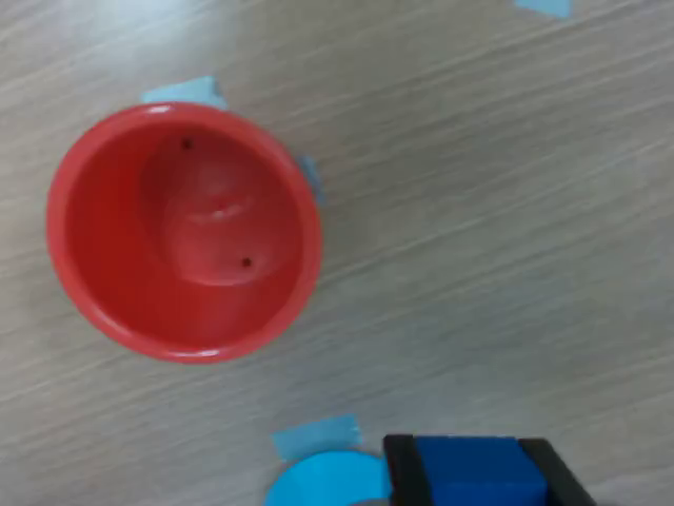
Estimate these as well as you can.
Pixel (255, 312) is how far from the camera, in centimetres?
It's about 25.9 centimetres away.
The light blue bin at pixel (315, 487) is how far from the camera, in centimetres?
It's about 31.6 centimetres away.
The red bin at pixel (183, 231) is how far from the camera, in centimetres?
It's about 29.5 centimetres away.
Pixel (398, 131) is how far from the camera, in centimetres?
It's about 28.8 centimetres away.
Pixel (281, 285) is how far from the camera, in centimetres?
It's about 26.2 centimetres away.
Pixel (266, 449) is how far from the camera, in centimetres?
It's about 33.2 centimetres away.
